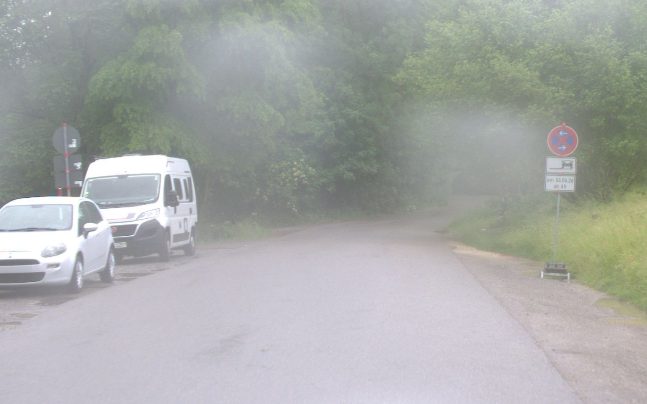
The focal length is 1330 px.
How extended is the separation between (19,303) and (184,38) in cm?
2848

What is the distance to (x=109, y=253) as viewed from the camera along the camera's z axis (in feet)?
71.8

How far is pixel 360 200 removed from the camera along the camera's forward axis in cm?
6908

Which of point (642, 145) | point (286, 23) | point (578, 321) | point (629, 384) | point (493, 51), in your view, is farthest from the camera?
point (286, 23)

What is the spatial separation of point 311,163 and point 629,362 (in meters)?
52.2

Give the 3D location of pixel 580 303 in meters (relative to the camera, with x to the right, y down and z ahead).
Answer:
(3.63, 1.42, 18.72)

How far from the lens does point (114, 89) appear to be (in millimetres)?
45820

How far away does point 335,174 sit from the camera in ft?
212

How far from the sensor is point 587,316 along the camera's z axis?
16.4 m

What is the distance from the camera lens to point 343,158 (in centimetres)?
6646

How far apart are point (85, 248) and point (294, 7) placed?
3072 centimetres

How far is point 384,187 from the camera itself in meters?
68.8

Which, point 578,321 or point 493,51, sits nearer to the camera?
point 578,321

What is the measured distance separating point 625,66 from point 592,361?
2643cm

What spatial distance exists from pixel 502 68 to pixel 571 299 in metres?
20.2

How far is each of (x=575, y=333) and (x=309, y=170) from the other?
49833mm

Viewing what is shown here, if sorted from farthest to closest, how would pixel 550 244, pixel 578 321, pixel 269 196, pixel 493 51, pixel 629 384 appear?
pixel 269 196
pixel 493 51
pixel 550 244
pixel 578 321
pixel 629 384

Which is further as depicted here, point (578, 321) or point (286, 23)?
point (286, 23)

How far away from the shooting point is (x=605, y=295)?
2088 cm

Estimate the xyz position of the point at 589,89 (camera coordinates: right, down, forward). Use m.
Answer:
(7.90, -3.32, 39.52)

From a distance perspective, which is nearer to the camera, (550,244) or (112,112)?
(550,244)

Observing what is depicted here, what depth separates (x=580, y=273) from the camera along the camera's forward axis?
25610 millimetres

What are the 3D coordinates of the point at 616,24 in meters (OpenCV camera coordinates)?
(8.69, -5.24, 39.43)
